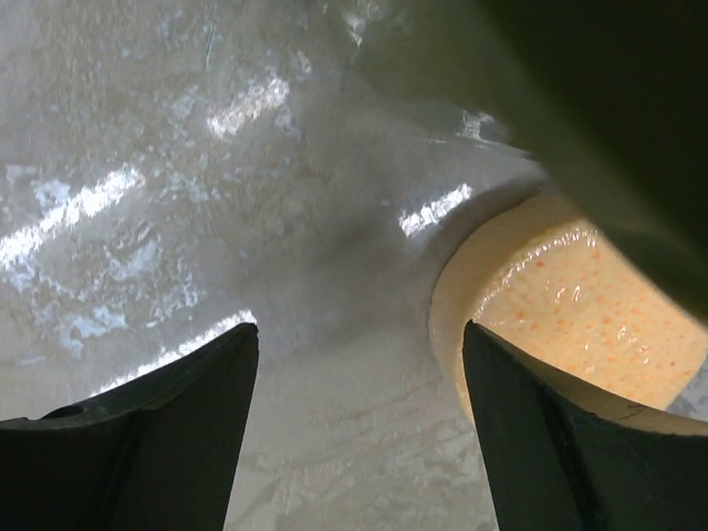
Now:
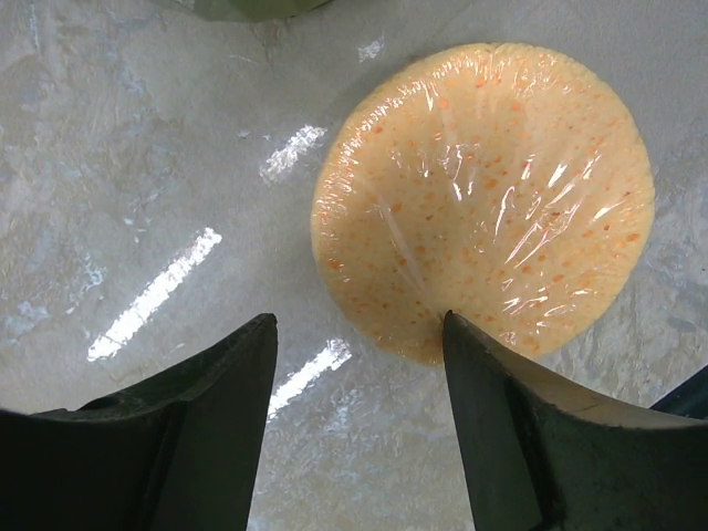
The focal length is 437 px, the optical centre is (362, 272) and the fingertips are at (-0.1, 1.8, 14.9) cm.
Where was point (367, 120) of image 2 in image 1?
[534, 251]
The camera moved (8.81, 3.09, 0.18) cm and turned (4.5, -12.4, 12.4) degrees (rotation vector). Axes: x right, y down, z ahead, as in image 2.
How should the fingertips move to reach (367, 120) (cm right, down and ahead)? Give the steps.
In image 1: (534, 251)
Lens distortion: small
Without the rotation = (534, 251) rotated by (-4.5, 12.4, -12.4) degrees = (648, 233)
Parallax in x = 648 - 367 = 281 px
Pixels from centre = 648 - 362 = 286 px
Depth = (focal length * move right - pixels from centre * move ahead) / parallax = (437 * 8.81 - 286 * 0.18) / 281 = (3849.97 - 51.48) / 281 = 3798.49 / 281 = 13.5 cm
Right of the camera = (x - centre x) * depth / focal length = (367 - 362) * 13.5 / 437 = 0.2 cm
Down from the camera = (y - centre y) * depth / focal length = (120 - 272) * 13.5 / 437 = -4.7 cm
Offset = (right, down, depth) - fingertips = (0.2, -4.7, 13.5) - (-0.1, 1.8, 14.9) = (0.3, -6.5, -1.4) cm
Would closing now pinch that exact spot? no
